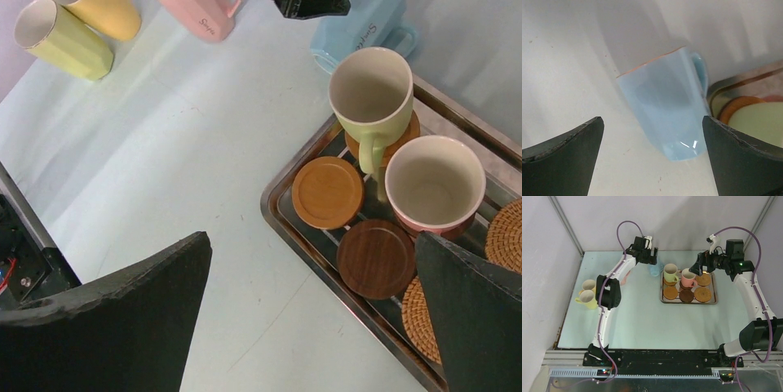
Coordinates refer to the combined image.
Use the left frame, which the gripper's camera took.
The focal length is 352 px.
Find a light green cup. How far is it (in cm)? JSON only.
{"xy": [371, 90], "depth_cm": 37.7}
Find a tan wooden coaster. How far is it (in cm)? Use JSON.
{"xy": [328, 192], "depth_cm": 43.2}
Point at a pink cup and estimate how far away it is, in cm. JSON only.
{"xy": [434, 183], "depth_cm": 39.4}
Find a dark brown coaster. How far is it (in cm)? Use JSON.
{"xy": [375, 257], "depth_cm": 40.0}
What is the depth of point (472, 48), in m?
0.428
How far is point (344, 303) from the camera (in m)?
0.400
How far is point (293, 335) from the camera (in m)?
0.415
